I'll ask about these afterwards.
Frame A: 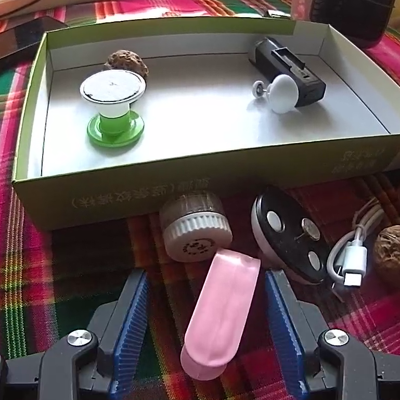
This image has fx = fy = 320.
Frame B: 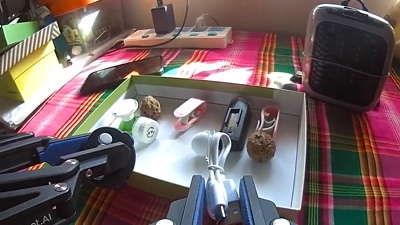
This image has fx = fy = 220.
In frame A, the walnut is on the left.
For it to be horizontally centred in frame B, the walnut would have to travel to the left.
